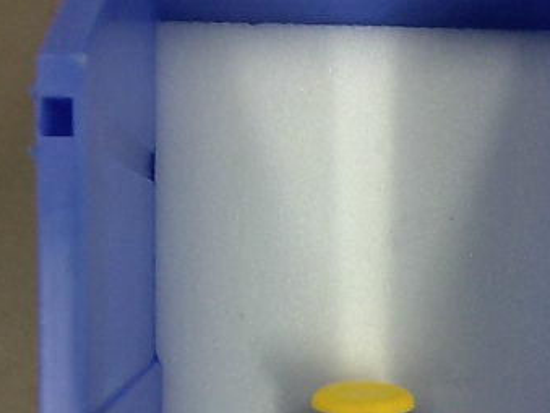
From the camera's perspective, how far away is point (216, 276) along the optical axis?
1.000 feet

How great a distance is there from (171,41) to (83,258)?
0.14 metres

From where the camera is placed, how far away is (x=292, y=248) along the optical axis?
30.6cm

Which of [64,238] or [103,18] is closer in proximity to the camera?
[64,238]

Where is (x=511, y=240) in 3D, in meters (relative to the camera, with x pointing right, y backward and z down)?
(0.097, -0.306, 0.014)

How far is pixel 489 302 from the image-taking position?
30.4cm

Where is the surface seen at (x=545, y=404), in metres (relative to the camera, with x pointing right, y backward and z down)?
(0.111, -0.301, 0.081)

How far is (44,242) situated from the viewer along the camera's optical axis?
196mm

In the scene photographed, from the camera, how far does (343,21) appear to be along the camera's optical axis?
31.2cm

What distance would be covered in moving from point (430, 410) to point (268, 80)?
150 millimetres

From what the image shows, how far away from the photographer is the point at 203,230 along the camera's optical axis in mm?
306

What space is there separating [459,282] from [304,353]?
70mm

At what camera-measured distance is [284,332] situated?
0.30m

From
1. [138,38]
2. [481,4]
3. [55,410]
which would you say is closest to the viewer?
[55,410]

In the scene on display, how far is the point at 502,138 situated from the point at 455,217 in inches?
1.51

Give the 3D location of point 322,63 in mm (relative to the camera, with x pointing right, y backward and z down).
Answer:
(19, -313, -58)

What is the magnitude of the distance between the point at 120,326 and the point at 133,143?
2.54 inches

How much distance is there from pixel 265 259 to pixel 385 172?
0.200 feet

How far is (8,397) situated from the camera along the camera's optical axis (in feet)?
1.09

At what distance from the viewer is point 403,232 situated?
30.7cm

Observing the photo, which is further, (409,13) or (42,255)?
(409,13)

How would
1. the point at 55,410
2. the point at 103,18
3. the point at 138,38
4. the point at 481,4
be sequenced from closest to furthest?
the point at 55,410, the point at 103,18, the point at 138,38, the point at 481,4

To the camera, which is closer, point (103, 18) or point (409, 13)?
point (103, 18)
